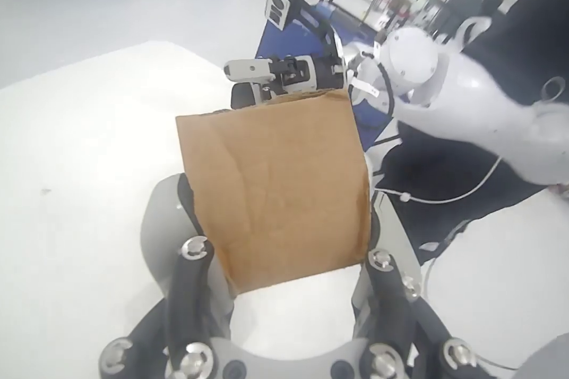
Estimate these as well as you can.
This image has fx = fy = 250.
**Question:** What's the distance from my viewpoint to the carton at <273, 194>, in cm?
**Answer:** 11.4cm

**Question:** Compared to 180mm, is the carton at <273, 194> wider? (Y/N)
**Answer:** N

